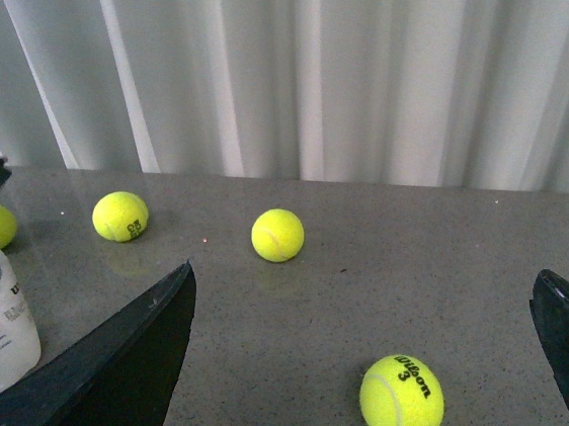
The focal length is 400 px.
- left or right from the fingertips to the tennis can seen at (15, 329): left
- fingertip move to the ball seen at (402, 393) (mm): right by 50, down by 213 and forward by 107
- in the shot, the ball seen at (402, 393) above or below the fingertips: below
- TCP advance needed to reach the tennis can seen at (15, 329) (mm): 170
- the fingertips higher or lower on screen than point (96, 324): higher
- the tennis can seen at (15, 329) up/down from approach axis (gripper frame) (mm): down by 220
